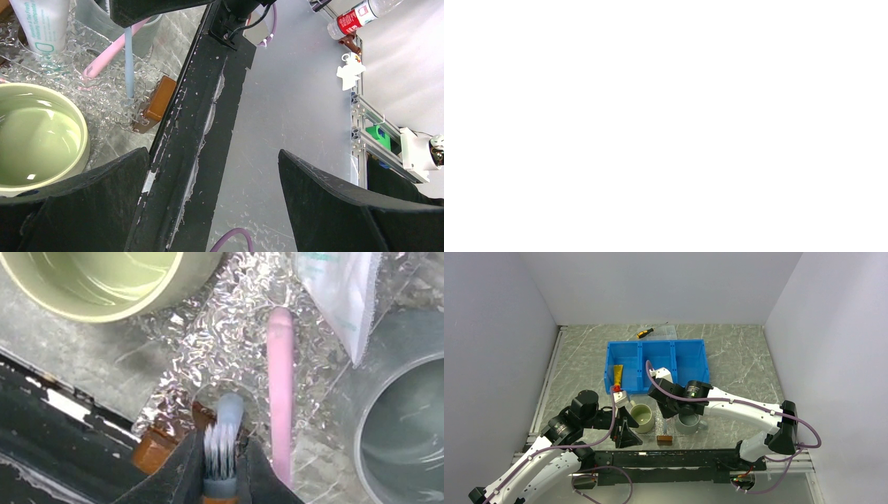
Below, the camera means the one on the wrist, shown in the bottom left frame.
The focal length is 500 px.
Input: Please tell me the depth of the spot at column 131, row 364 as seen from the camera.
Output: The spot at column 131, row 364 appears at a camera distance of 329 millimetres.
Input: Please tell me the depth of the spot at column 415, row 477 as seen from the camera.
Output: The spot at column 415, row 477 appears at a camera distance of 287 millimetres.
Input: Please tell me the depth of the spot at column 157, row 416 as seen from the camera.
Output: The spot at column 157, row 416 appears at a camera distance of 265 millimetres.
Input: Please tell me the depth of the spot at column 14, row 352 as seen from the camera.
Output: The spot at column 14, row 352 appears at a camera distance of 338 millimetres.
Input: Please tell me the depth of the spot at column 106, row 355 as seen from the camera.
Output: The spot at column 106, row 355 appears at a camera distance of 330 millimetres.
